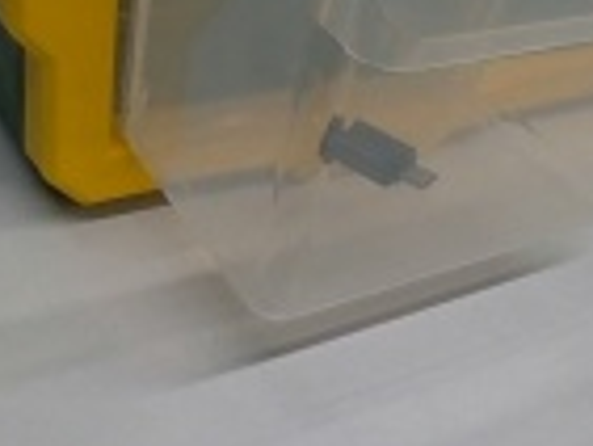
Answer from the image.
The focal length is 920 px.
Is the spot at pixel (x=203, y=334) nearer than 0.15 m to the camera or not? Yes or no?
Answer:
no
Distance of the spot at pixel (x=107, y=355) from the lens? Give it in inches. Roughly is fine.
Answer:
8
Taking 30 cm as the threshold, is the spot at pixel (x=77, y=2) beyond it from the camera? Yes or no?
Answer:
no
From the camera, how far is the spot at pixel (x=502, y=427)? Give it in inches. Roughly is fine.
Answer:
8
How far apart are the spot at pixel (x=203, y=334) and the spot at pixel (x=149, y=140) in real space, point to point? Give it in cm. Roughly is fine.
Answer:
5
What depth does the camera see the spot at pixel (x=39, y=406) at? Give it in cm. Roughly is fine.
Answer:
20
